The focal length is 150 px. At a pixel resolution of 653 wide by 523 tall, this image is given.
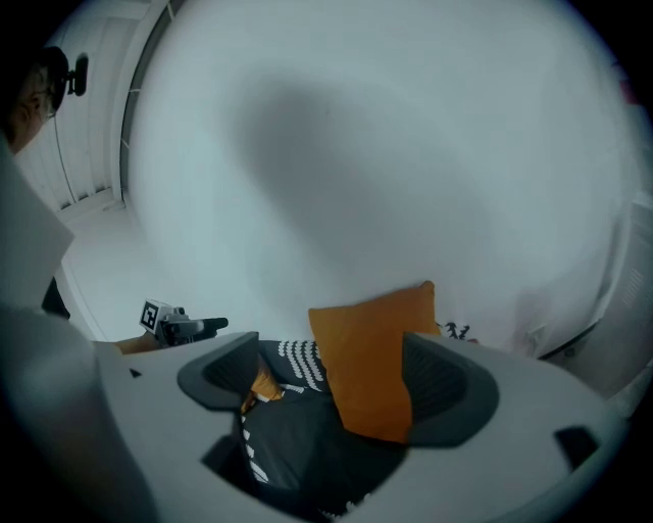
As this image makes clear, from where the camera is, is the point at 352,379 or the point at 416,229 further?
the point at 352,379

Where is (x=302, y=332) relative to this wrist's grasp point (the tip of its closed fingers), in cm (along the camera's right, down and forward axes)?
(-9.6, 26.0, 51.2)

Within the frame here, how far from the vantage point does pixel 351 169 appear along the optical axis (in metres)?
0.281

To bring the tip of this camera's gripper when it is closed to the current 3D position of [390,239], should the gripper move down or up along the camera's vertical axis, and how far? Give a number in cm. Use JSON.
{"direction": "up", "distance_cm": 9.6}

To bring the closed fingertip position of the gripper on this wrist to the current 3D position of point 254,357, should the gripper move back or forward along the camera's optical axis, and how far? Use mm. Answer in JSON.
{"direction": "back", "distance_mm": 31}

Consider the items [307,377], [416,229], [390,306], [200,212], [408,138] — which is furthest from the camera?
[307,377]

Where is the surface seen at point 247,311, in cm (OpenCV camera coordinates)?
(-40.1, 26.3, 71.0)

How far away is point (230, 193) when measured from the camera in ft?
1.361

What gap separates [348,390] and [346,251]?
1.292 ft

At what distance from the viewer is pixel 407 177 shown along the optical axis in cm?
25.2

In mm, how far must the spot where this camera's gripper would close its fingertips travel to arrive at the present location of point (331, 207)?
284

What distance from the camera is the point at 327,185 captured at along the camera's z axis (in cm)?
31.4

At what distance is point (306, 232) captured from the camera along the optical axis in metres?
0.386

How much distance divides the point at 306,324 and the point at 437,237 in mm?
525

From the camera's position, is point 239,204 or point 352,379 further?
point 239,204

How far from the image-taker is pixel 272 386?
69.7cm

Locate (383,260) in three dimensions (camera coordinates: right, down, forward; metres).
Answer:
(0.133, 0.004, 0.349)

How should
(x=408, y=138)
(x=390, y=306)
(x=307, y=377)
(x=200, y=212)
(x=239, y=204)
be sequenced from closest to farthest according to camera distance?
(x=408, y=138)
(x=390, y=306)
(x=239, y=204)
(x=200, y=212)
(x=307, y=377)

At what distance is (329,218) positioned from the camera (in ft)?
1.141

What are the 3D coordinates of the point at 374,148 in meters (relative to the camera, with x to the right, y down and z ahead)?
(0.092, -0.209, 0.248)

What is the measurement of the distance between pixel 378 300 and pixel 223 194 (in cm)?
56.1

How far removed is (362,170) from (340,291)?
31.7cm

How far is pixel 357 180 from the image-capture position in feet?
0.944

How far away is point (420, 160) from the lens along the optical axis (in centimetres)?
22.9

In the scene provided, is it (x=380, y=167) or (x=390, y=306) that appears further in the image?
(x=390, y=306)

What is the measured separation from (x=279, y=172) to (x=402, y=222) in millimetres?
305

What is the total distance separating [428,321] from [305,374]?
0.608 m
